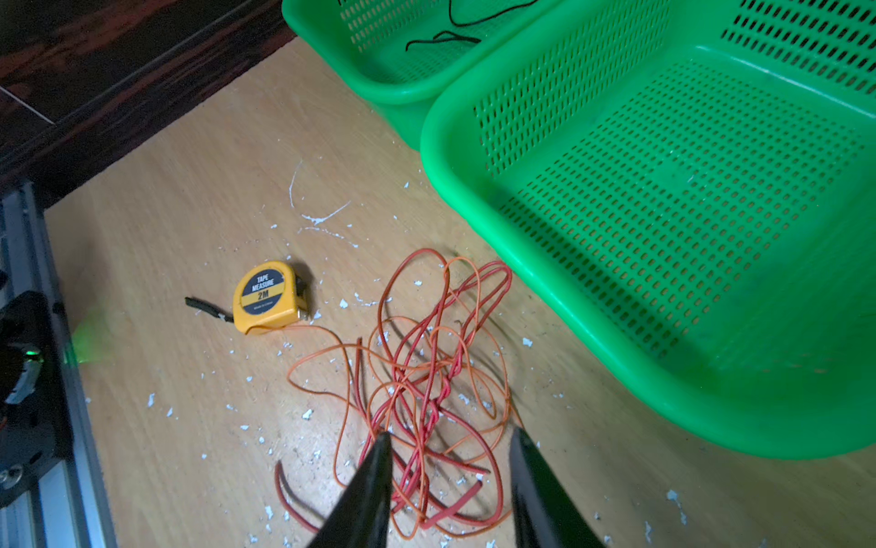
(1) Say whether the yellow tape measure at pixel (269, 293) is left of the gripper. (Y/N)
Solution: Y
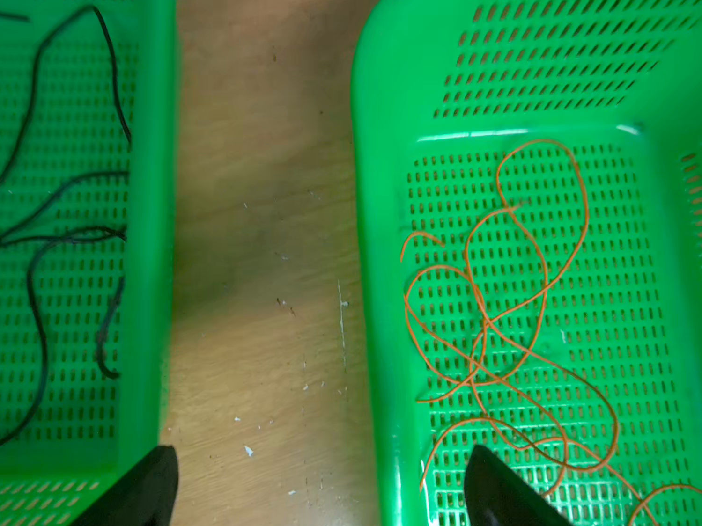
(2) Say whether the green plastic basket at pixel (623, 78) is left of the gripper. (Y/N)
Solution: N
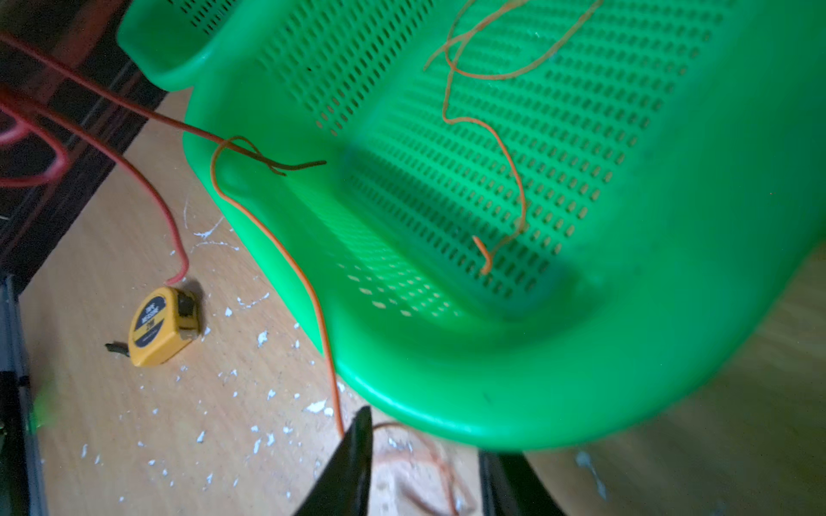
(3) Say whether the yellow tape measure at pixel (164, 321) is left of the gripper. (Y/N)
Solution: Y
